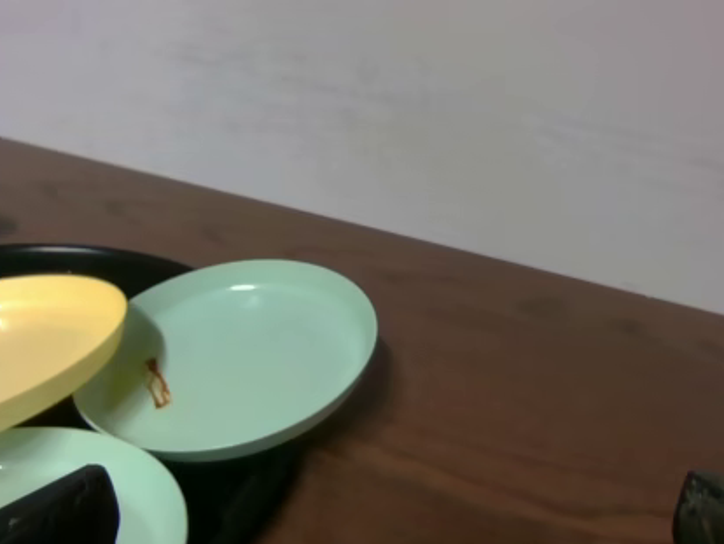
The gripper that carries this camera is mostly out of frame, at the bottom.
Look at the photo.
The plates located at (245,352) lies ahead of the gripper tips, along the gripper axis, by 26.1 cm.
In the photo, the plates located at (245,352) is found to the left of the gripper.
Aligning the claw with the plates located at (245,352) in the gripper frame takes 9.7 cm to the left and 11.0 cm down.
